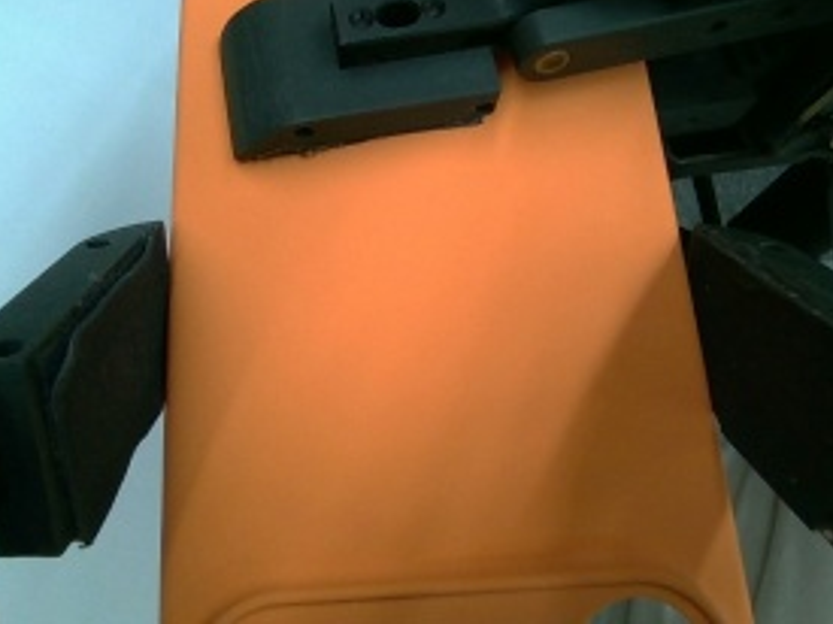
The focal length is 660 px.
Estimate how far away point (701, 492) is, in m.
0.08
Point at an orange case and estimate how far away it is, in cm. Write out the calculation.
Location: (443, 449)
Edge pixels: (177, 265), (680, 265)
Size in the image = 680 − 177 = 503 px
Actual size ≈ 6.8 cm
Depth = focal length × actual size ÷ size in the image = 660 × 6.8 ÷ 503 = 8.9 cm
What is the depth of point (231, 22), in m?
0.09
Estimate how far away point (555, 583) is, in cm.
7.8
